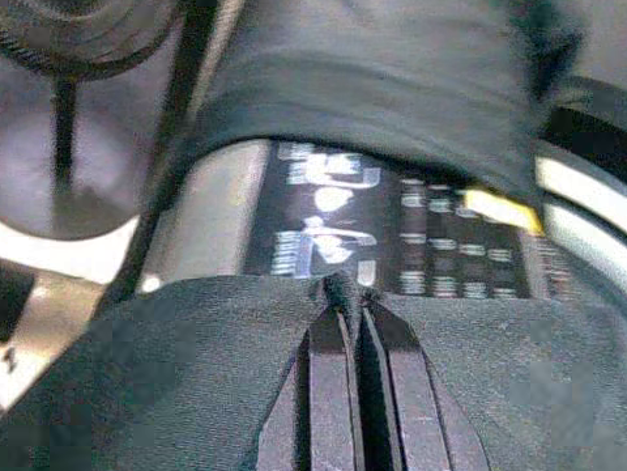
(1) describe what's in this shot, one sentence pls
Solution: A gripper is pinching dark fabric, with a black printed panel showing white diagrams and a yellow patch behind it, and a round ribbed object at the upper left.
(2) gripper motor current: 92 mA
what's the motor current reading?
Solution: 92 mA
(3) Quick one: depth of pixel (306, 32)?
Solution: about 7.6 in
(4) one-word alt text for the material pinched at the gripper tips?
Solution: Fabric
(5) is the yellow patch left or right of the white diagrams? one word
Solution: Right
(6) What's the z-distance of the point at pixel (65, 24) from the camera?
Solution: about 25.3 in
